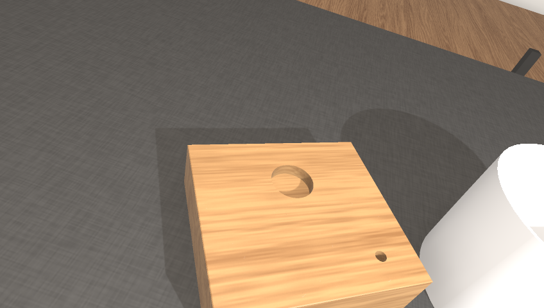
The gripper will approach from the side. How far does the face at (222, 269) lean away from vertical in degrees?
90

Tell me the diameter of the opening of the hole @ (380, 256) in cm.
0.8

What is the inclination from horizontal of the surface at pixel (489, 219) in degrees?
90

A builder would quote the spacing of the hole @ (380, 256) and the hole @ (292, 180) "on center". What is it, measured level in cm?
7.7

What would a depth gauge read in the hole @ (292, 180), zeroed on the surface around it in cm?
1.0

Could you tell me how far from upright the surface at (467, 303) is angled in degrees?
0

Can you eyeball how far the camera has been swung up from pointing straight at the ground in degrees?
48

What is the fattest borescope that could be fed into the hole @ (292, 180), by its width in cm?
3.1

